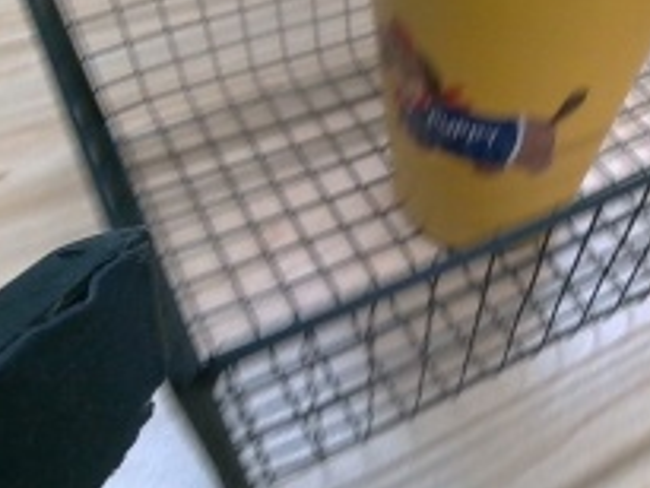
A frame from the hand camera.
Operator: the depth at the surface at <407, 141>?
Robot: roughly 18.3 centimeters
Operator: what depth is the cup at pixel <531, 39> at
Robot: roughly 13.2 centimeters
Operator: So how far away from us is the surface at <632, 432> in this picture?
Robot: roughly 17.9 centimeters
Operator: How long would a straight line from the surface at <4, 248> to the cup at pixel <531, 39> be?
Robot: roughly 17.1 centimeters
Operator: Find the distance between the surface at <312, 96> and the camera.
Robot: roughly 25.6 centimeters
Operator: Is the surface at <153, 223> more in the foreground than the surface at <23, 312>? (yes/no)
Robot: no
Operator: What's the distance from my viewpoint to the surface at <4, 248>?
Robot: roughly 22.3 centimeters
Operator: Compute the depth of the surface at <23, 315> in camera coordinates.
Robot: roughly 7.0 centimeters
